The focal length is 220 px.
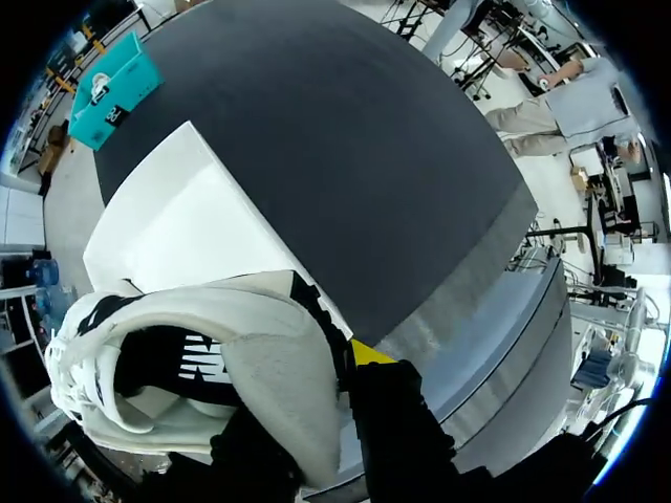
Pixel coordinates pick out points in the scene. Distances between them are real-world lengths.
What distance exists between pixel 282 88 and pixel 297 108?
7.4 cm

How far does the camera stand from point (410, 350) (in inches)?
16.34

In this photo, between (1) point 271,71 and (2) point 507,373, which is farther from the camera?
(2) point 507,373

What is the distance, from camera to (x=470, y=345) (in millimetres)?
558

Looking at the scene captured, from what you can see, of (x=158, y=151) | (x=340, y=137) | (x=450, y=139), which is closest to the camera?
(x=158, y=151)

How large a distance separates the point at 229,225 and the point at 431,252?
392mm

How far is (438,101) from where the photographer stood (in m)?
0.426

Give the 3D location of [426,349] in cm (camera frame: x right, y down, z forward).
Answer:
(20.0, 20.1, 42.1)

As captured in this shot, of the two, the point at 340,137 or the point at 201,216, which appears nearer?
the point at 201,216

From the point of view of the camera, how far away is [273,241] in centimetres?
37.6

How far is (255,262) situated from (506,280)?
89.5 centimetres

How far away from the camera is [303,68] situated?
1.254 ft

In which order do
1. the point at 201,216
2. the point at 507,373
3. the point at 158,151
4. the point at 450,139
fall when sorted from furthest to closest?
1. the point at 507,373
2. the point at 450,139
3. the point at 201,216
4. the point at 158,151

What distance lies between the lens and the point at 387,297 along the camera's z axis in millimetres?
405

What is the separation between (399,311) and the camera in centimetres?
40.8

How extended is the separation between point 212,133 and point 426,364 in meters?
0.680

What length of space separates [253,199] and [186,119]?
0.937 feet

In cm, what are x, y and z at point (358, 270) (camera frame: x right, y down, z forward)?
(4.4, 2.5, 39.7)

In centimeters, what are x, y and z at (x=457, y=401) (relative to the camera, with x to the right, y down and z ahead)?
(35.6, 41.7, 46.1)

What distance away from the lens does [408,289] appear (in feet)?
1.348

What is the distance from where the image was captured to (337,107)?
393mm

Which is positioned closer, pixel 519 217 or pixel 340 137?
pixel 340 137

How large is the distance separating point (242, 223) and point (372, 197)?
9.57 inches
